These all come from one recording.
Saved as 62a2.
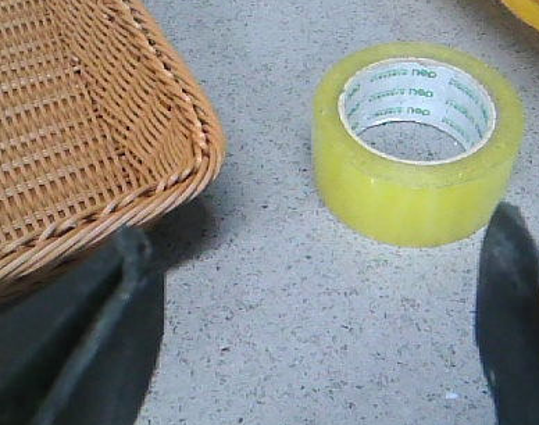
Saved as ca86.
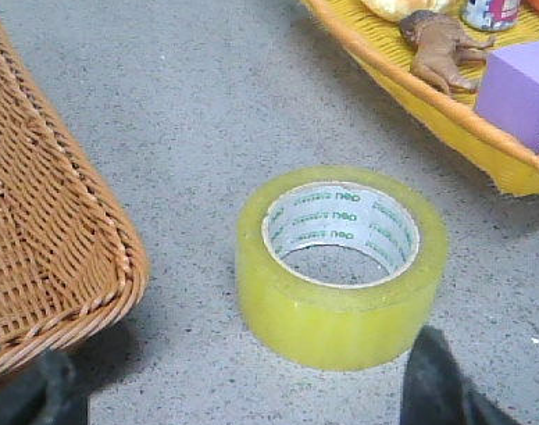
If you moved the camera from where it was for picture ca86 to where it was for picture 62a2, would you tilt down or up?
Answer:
Down
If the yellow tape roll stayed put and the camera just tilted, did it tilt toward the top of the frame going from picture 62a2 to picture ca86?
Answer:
Yes
